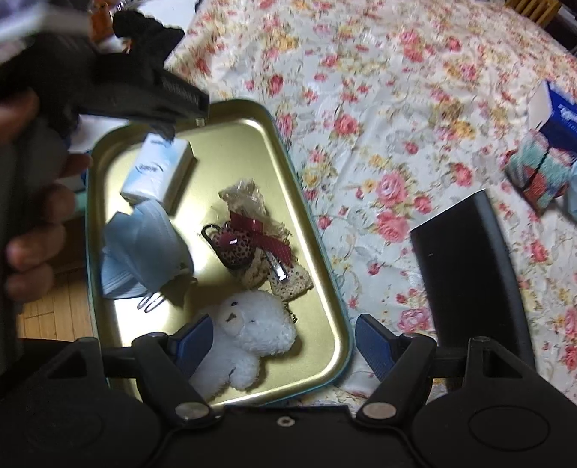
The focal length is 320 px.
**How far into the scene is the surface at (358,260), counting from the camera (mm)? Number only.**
241

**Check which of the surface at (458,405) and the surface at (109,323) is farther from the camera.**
surface at (109,323)

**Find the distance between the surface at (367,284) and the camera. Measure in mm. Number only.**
235

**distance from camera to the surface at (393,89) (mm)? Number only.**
280

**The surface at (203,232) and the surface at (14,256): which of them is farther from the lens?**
surface at (203,232)

